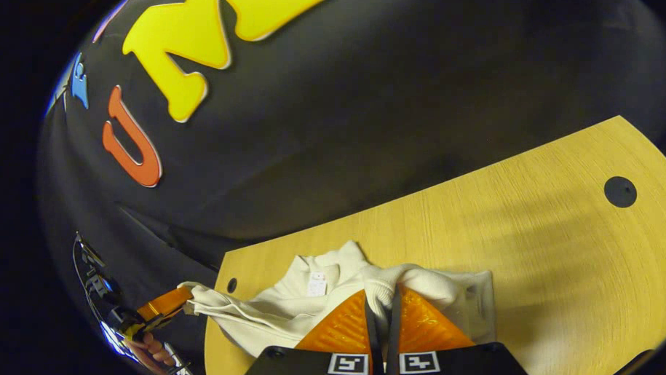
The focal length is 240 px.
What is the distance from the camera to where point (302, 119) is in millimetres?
308

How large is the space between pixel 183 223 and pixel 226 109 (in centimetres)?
49.4

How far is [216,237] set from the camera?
2.120 feet

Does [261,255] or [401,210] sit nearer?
[401,210]

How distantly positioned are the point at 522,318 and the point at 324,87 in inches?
15.16

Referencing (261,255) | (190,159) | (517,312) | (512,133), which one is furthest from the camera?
(261,255)

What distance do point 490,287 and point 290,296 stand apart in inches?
13.38

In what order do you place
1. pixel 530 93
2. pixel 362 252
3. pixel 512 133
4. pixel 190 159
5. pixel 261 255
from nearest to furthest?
1. pixel 530 93
2. pixel 512 133
3. pixel 362 252
4. pixel 190 159
5. pixel 261 255

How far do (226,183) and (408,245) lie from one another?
1.203ft

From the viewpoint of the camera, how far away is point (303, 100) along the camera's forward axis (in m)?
0.285

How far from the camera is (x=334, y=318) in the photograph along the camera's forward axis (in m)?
0.102

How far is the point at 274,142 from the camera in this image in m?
0.347

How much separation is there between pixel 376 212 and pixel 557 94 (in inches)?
15.11

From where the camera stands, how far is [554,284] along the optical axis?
144 millimetres

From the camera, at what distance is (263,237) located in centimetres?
59.1

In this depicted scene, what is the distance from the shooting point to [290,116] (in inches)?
12.06

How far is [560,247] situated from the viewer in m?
0.164

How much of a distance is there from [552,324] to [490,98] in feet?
1.059

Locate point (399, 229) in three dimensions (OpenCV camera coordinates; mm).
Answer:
(105, 77, 354)

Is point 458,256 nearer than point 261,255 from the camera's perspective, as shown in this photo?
Yes

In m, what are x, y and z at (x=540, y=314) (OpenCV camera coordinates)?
(0.206, 0.158, 0.133)

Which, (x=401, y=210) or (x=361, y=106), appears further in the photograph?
(x=401, y=210)

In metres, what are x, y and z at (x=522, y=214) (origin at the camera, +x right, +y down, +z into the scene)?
(0.243, 0.041, 0.228)
